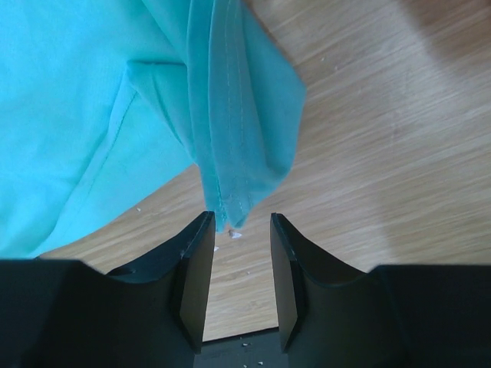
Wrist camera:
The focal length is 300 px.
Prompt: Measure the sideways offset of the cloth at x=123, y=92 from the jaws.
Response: Left: 7.2 cm.

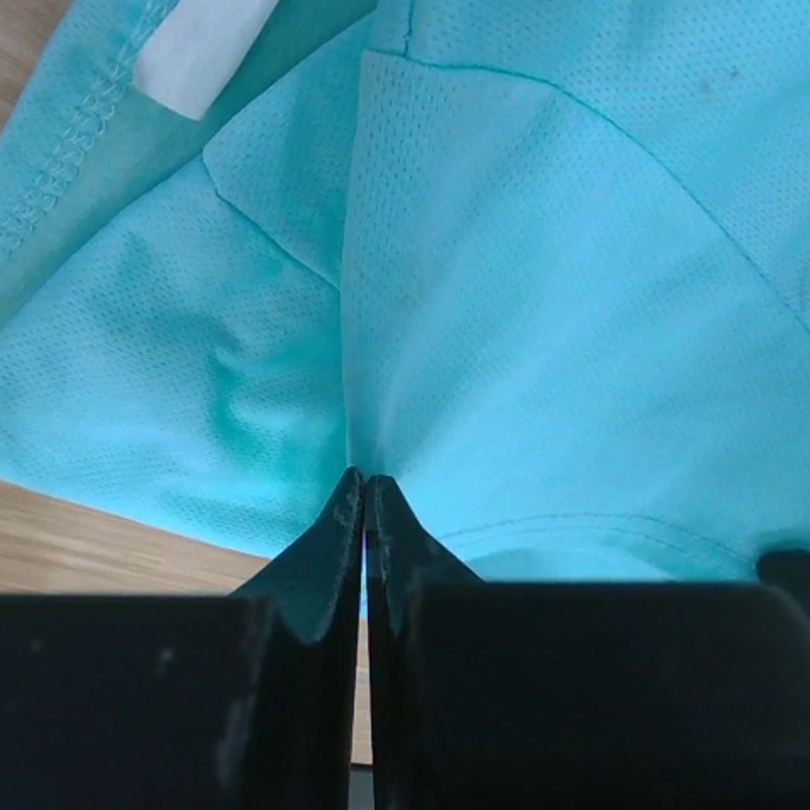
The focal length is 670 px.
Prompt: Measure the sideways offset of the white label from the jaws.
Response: Left: 2.6 cm.

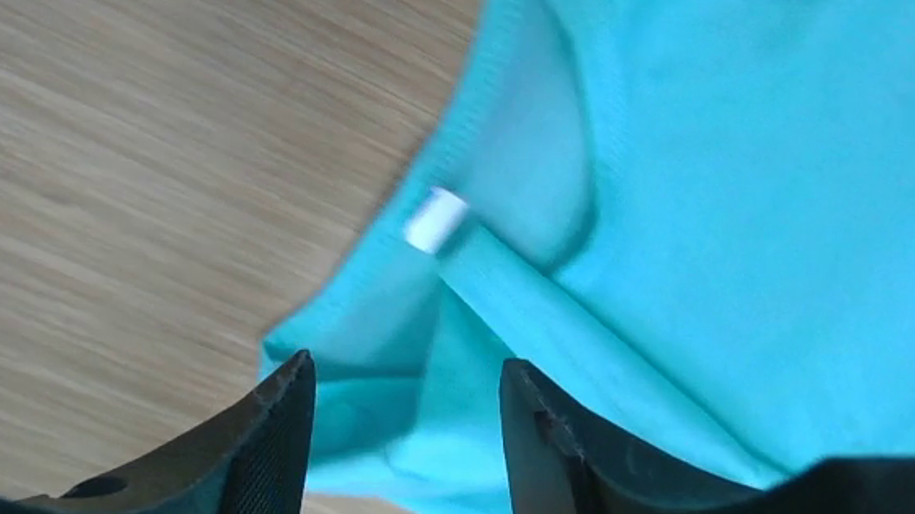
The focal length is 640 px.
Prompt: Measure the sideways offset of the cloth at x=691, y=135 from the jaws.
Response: Right: 10.3 cm.

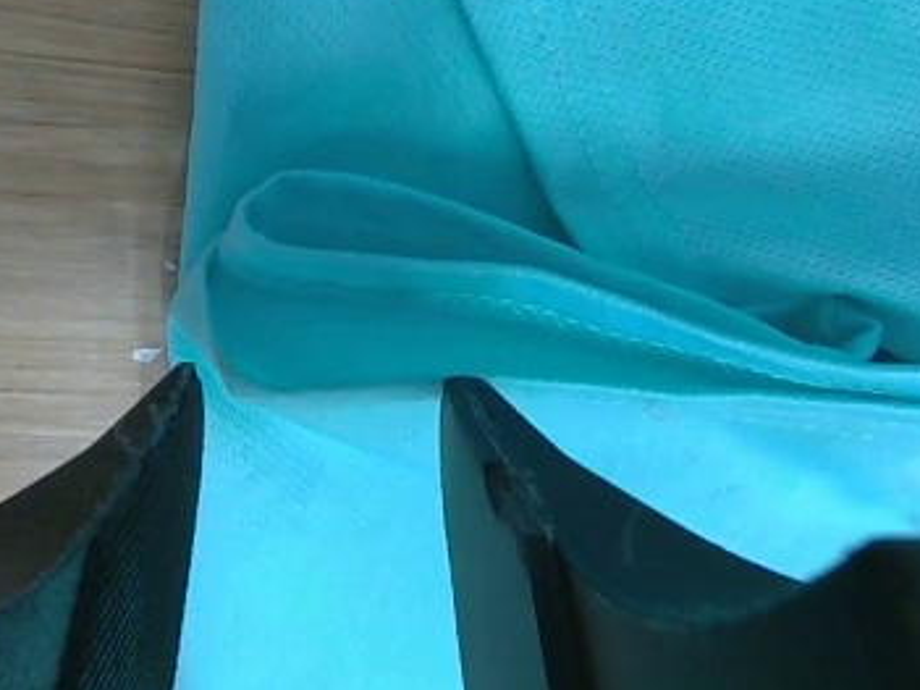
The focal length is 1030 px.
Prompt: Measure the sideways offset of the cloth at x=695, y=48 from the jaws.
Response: Right: 5.6 cm.

